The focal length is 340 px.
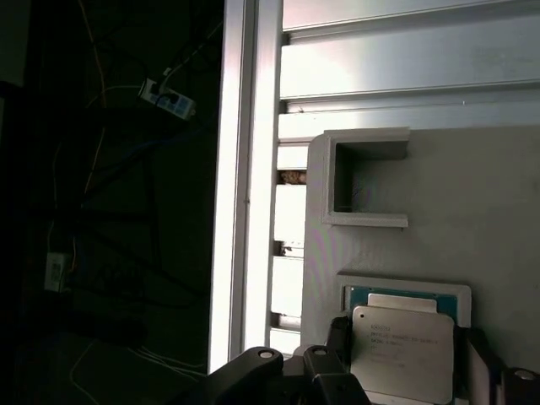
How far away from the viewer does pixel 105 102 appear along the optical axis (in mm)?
1197

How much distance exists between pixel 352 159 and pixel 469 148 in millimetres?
48

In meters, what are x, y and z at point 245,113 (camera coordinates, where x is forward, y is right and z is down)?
(0.182, -0.012, -0.052)

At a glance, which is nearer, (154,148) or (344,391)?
(344,391)

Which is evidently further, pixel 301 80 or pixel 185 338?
pixel 185 338

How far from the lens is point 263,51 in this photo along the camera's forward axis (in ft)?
0.58

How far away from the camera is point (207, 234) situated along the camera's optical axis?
1.03m

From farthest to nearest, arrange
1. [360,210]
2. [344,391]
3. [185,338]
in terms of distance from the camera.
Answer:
[185,338] → [360,210] → [344,391]

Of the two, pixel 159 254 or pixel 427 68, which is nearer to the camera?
pixel 427 68

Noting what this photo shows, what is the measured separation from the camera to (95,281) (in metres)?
1.18

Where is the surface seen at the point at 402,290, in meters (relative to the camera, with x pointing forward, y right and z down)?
(0.139, 0.056, 0.034)

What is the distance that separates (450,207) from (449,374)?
0.07 metres

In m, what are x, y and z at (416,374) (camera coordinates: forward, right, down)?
(0.129, 0.058, 0.065)

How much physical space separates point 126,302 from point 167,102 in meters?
0.69

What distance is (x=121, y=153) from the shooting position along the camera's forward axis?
116.3 centimetres

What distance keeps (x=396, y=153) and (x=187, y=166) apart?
98.6 centimetres

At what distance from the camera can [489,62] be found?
14.3 cm

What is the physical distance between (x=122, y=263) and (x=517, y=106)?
1193mm

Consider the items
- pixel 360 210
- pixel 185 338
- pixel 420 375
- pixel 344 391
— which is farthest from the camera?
pixel 185 338

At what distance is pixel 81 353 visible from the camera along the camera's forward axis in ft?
3.89

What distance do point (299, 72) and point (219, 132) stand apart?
53 millimetres

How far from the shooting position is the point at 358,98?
162 mm

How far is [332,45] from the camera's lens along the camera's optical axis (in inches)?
6.52
